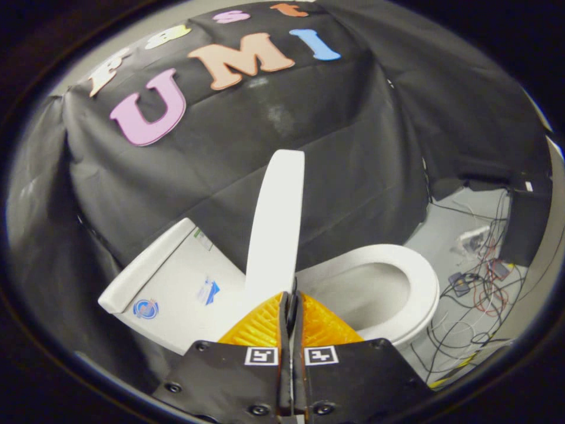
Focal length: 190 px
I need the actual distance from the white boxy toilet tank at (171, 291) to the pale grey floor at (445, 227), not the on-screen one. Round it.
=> It comes to 43 in.
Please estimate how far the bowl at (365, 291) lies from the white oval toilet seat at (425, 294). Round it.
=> Estimated: 7 in.
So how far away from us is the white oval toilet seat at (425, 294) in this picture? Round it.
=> The depth is 9 in.
